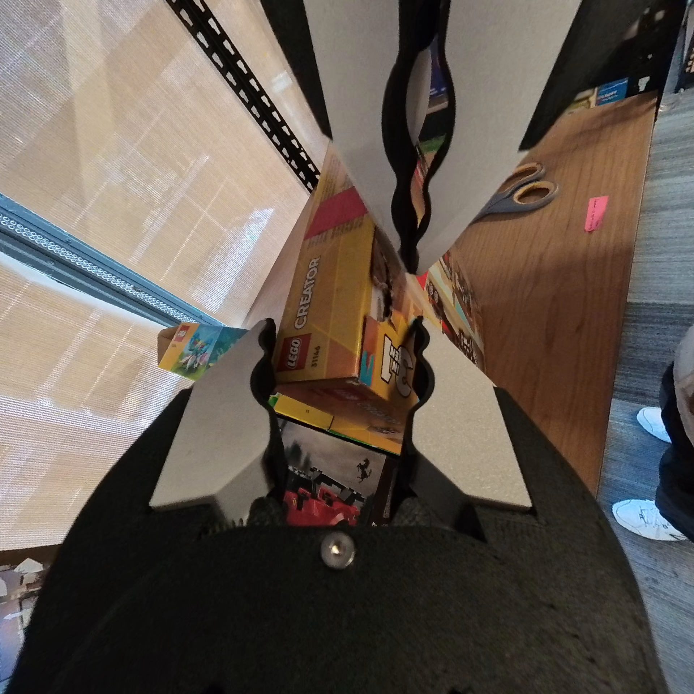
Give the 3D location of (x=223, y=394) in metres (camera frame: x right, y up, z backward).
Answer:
(-0.037, -0.015, -0.089)

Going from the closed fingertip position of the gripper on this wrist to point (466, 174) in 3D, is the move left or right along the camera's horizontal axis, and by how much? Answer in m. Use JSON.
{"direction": "right", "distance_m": 0.036}

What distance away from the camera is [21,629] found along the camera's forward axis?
240 millimetres

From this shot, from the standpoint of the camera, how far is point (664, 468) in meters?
0.566

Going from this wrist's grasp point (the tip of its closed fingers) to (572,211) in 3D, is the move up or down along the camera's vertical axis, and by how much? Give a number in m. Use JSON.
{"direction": "up", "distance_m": 0.151}

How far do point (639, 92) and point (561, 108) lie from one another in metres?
0.522

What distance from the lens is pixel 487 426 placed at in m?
0.077

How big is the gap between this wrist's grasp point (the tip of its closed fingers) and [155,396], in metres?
0.519

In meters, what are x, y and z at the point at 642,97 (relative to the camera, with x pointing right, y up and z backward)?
(0.376, 0.317, -0.370)

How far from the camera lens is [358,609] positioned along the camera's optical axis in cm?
4.4

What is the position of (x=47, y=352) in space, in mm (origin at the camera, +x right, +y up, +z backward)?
(-423, -7, -410)

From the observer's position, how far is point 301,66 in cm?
8.2

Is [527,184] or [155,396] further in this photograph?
[155,396]

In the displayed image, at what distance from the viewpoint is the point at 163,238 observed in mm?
503

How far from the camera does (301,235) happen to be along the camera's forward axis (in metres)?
0.670

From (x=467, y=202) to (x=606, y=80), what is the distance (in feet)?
1.730

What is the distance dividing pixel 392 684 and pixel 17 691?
51 millimetres

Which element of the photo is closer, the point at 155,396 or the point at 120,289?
the point at 120,289

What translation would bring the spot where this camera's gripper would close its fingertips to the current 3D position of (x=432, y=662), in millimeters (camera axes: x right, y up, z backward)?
(12, -57, 114)

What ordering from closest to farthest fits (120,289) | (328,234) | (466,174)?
1. (466,174)
2. (328,234)
3. (120,289)

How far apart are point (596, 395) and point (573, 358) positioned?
0.132 feet

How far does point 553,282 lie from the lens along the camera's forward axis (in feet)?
1.085

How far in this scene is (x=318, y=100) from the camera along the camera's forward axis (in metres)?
0.087

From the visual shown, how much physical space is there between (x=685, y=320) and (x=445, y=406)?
1715mm

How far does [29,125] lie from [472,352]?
59.9 centimetres

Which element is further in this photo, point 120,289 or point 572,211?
point 120,289

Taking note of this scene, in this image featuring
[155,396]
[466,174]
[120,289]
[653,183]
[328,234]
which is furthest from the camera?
[653,183]
